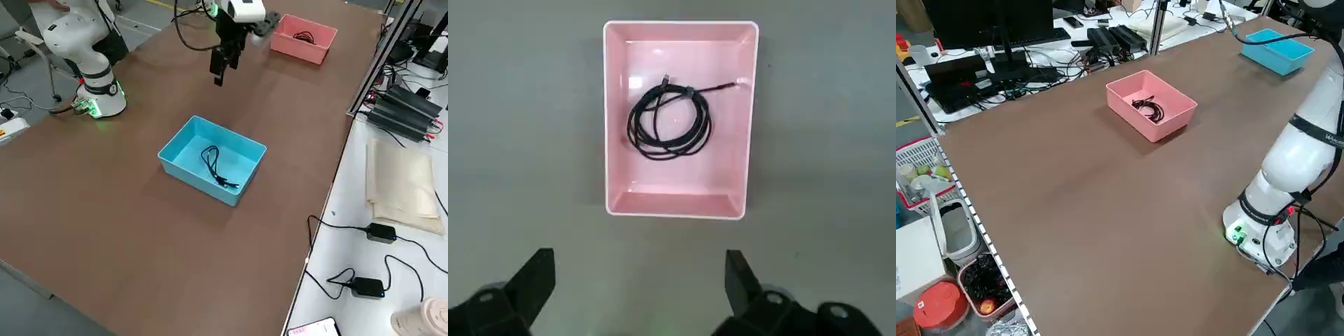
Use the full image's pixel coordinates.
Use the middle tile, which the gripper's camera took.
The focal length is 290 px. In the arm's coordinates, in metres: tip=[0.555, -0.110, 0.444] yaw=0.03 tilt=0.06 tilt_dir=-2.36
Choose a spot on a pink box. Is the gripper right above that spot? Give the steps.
Pink box: at (674, 202)
Where the gripper would land: (666, 149)
Offset right in the image ~ 0.019 m
Offset up in the image ~ -0.101 m
Image right, in the arm's axes = (cos(yaw), sin(yaw)) = (cos(0.03), sin(0.03)) = (1.000, 0.030)
Image up, in the arm's axes = (-sin(yaw), cos(yaw)) = (-0.030, 1.000)
Move = offset right * image right + offset up * image up = 0.019 * (1.000, 0.030) + (-0.101) * (-0.030, 1.000) = (0.022, -0.100) m
New position = tip + move = (0.555, -0.110) + (0.022, -0.100) = (0.577, -0.210) m
Length of the move = sqrt(0.022**2 + (-0.100)**2) = 0.102 m
Lined up (within 0.02 m)? 0.102 >= 0.02, so no
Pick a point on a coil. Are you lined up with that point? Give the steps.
Coil: at (670, 118)
Where the gripper would land: (666, 149)
Offset right in the image ~ 0.009 m
Offset up in the image ~ 0.062 m
Image right, in the arm's axes = (cos(yaw), sin(yaw)) = (cos(0.03), sin(0.03)) = (1.000, 0.030)
Image up, in the arm's axes = (-sin(yaw), cos(yaw)) = (-0.030, 1.000)
Move = offset right * image right + offset up * image up = 0.009 * (1.000, 0.030) + 0.062 * (-0.030, 1.000) = (0.007, 0.062) m
New position = tip + move = (0.555, -0.110) + (0.007, 0.062) = (0.562, -0.048) m
Length of the move = sqrt(0.007**2 + 0.062**2) = 0.062 m
Lined up (within 0.02 m)? 0.062 >= 0.02, so no
